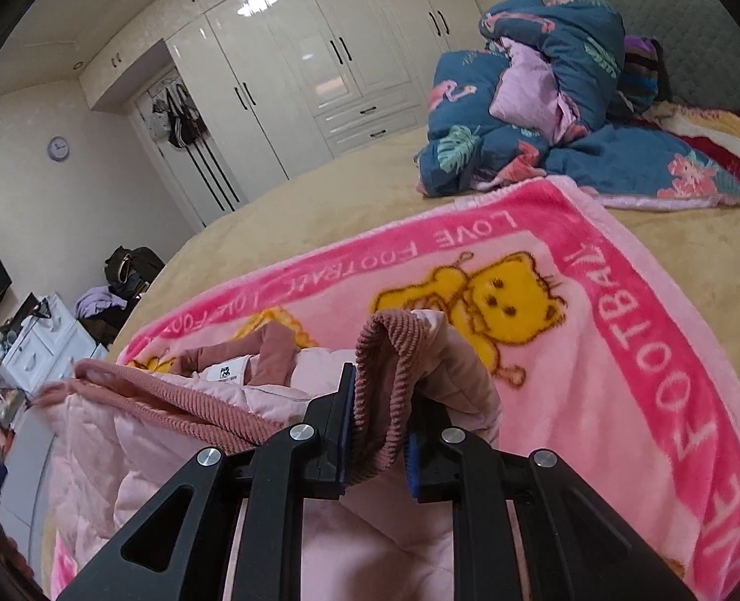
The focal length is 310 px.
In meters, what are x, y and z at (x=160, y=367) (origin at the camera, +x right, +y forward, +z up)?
(-0.408, 0.480, -0.130)

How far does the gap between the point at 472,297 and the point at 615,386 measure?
7.18 inches

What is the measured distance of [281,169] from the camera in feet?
7.186

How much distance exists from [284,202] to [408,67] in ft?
5.449

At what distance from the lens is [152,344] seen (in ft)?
1.716

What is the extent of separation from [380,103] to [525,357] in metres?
2.304

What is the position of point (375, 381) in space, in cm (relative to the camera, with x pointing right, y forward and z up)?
(0.2, 8.8, -2.4)

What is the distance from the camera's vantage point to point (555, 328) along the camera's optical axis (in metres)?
0.240

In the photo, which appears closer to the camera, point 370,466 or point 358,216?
point 370,466

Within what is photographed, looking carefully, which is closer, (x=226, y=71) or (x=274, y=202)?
(x=274, y=202)

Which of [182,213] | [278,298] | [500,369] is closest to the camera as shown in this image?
[500,369]

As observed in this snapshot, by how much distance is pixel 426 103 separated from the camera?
1969 millimetres

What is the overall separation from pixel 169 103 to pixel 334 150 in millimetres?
1906

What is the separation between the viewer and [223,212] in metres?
2.910

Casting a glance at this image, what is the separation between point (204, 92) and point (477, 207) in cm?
239.7

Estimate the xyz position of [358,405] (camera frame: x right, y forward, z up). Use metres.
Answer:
(-0.004, 0.087, -0.031)

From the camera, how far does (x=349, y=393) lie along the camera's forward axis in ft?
0.306

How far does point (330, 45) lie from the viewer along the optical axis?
162.5 centimetres

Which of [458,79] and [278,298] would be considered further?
[458,79]

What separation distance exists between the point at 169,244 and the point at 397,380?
319.3 centimetres

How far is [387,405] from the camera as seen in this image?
0.284ft

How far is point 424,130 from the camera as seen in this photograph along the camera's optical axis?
119.1cm

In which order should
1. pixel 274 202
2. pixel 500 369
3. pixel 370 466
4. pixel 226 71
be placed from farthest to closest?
pixel 226 71, pixel 274 202, pixel 500 369, pixel 370 466
